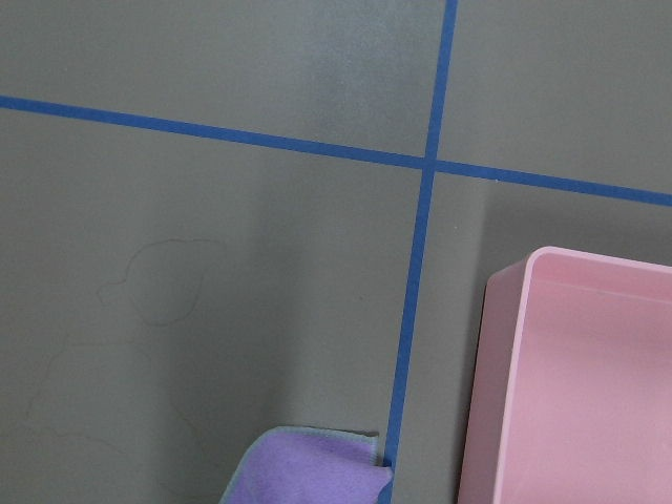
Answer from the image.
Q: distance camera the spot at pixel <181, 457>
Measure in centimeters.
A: around 38 centimeters
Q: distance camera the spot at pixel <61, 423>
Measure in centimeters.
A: around 38 centimeters
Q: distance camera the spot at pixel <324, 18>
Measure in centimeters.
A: around 42 centimeters
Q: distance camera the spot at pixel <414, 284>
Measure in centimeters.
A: around 39 centimeters
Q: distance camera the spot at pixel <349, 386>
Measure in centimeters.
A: around 39 centimeters
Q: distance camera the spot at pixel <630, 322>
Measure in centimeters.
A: around 39 centimeters
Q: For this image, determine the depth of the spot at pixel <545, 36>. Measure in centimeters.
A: around 42 centimeters
